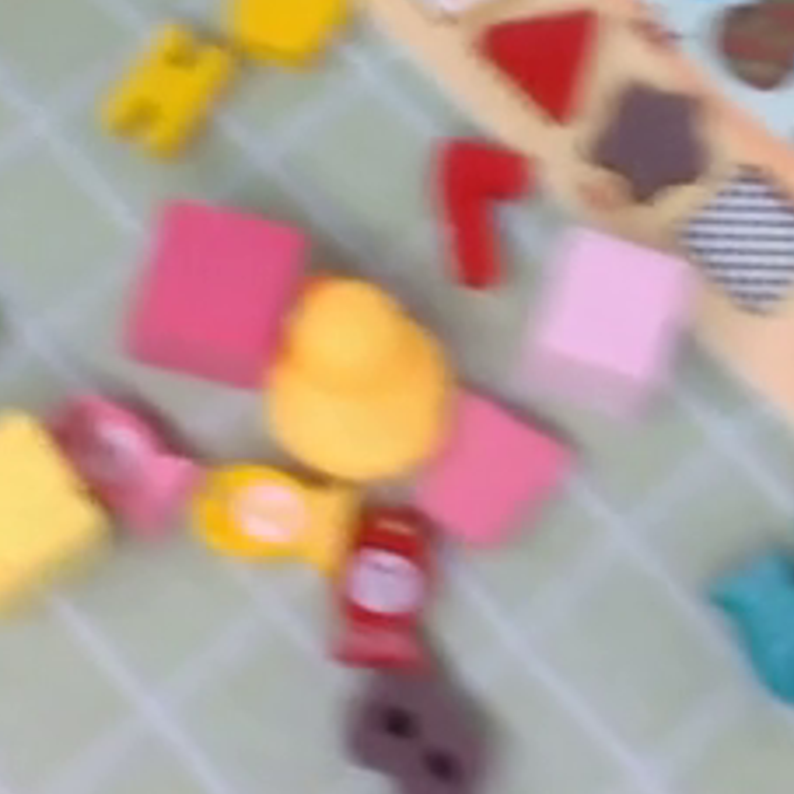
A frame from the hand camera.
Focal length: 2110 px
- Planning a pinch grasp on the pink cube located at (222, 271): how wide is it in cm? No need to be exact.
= 4
